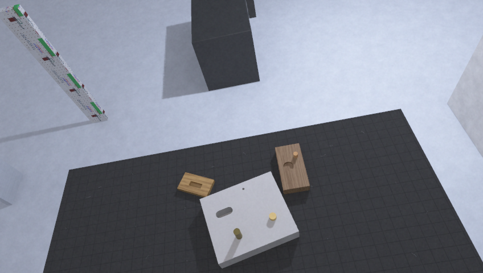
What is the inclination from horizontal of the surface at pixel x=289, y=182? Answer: 0°.
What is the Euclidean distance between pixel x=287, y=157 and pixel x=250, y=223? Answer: 18cm.
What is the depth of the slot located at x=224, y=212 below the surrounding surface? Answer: 3cm.
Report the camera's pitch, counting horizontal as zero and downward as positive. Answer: 53°.
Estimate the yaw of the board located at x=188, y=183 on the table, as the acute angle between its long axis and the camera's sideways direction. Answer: 20°.
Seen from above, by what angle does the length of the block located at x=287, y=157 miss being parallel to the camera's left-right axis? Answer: 84°.
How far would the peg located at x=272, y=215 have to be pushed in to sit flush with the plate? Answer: 1cm.
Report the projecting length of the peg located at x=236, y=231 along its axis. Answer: 3cm.
